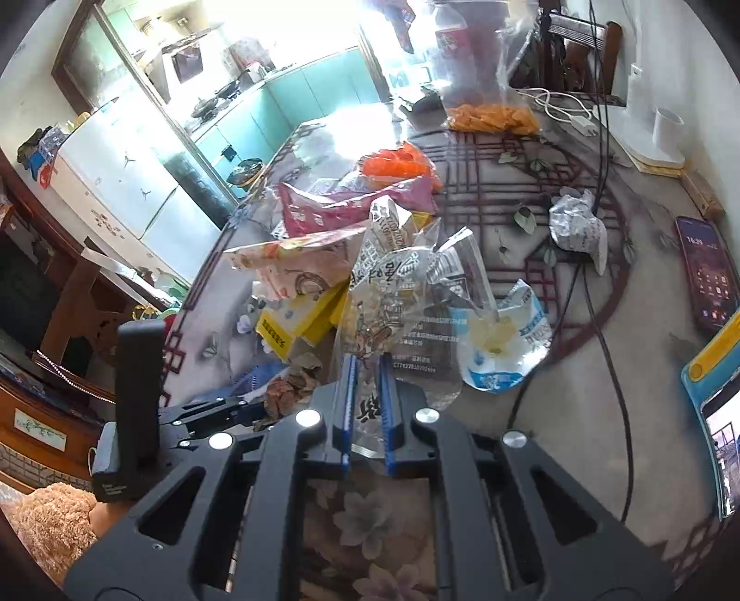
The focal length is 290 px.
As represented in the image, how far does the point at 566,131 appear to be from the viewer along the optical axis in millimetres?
346

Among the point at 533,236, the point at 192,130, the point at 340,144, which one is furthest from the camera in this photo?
the point at 192,130

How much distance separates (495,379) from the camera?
197 millimetres

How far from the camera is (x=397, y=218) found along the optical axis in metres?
0.15

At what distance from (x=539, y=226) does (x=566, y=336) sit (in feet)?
0.43

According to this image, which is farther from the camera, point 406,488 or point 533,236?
point 533,236

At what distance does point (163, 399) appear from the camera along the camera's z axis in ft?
1.07

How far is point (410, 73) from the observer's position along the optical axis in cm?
90.7

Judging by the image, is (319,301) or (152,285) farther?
(152,285)

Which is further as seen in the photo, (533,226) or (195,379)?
(195,379)

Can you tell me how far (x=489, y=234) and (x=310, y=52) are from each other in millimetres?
3045

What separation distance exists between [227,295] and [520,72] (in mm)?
1181

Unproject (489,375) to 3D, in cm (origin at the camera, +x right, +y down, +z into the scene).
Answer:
(9.4, 6.6, 19.9)

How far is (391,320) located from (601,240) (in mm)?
231

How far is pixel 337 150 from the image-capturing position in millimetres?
524

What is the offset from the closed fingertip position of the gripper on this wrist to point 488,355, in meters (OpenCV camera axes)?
(0.095, 0.016, 0.082)

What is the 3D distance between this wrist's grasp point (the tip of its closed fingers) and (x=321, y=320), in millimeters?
129

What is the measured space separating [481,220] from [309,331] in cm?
22.5

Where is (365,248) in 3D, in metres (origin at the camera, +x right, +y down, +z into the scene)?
(-0.002, -0.021, 0.141)

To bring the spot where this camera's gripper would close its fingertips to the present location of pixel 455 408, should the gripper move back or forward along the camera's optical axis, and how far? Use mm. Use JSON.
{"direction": "forward", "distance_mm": 82}

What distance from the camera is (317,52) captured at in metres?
2.05

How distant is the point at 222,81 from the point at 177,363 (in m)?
3.23

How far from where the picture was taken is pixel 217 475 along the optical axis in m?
0.05

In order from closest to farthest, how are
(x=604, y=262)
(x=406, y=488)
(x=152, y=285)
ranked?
(x=406, y=488)
(x=604, y=262)
(x=152, y=285)

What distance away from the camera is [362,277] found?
0.451 feet

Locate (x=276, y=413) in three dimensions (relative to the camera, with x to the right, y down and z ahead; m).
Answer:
(-0.074, 0.100, 0.206)

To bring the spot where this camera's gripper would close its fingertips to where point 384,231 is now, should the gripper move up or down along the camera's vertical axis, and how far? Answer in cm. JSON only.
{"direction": "up", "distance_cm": 6.6}
